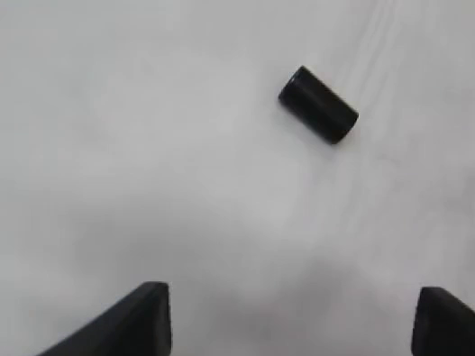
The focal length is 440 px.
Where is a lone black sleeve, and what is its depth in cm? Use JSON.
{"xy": [317, 105], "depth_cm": 19.4}
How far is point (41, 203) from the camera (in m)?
0.165
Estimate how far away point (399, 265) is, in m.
0.213
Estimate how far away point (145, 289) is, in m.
0.108
